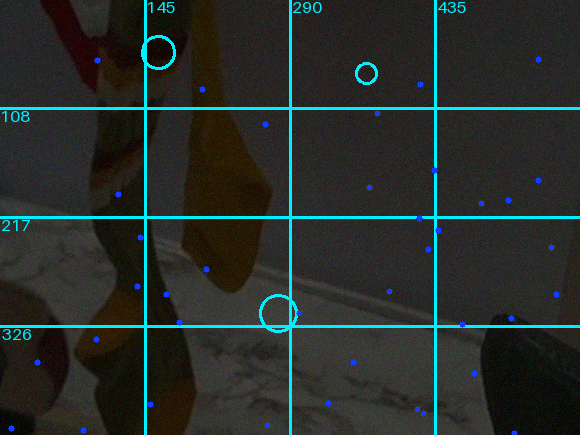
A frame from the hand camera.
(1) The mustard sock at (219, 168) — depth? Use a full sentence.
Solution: The distance from the camera to the mustard sock at (219, 168) comes out to 43.3 cm.
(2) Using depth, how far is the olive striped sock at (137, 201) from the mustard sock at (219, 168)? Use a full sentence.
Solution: The distance from the olive striped sock at (137, 201) to the mustard sock at (219, 168) is 6.2 cm.
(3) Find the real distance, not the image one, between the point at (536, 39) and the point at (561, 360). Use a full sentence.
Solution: Between the point at (536, 39) and the point at (561, 360), the distance is 43.1 cm.
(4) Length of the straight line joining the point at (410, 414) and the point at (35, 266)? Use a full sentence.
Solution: The distance separating the point at (410, 414) and the point at (35, 266) is roughly 39.1 cm.
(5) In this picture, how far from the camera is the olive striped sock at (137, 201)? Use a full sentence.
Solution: The distance between the lens and the olive striped sock at (137, 201) is 38.4 cm.
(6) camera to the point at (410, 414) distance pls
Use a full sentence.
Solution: Seen from the camera, the point at (410, 414) lies at a depth of 62.8 cm.
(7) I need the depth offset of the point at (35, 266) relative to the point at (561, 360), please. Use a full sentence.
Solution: The front-to-back separation from the point at (561, 360) back to the point at (35, 266) is 68.9 cm.
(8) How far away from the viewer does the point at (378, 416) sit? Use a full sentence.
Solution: The point at (378, 416) has a depth from the camera of 63.1 cm.
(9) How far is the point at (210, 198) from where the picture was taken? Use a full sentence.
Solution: Seen from the camera, the point at (210, 198) lies at a depth of 44.8 cm.
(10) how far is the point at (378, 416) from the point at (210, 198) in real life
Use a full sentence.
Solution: The 3D distance between the point at (210, 198) and the point at (378, 416) comes to 26.5 cm.
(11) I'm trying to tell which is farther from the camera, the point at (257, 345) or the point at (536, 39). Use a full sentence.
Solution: When the point at (257, 345) and the point at (536, 39) are compared by camera distance, the farther is the point at (257, 345).
